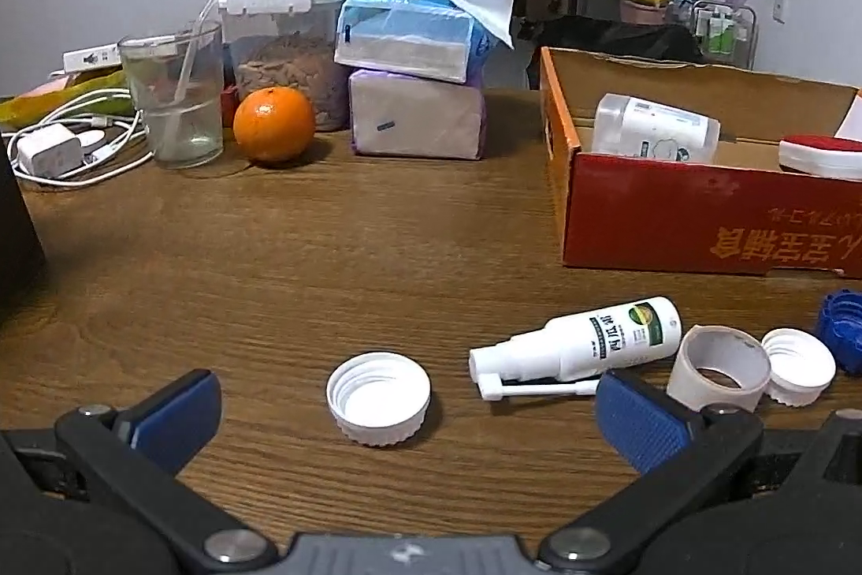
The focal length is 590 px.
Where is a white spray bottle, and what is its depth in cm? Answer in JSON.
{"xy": [579, 346], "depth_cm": 23.5}
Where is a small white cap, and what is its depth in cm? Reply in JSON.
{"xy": [800, 378], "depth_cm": 21.9}
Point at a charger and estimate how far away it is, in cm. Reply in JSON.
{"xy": [51, 153], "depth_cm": 43.0}
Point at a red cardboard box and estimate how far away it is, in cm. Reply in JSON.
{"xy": [768, 240], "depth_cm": 29.2}
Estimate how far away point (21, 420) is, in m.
0.22
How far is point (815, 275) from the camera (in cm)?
30.0
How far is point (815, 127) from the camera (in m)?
0.46
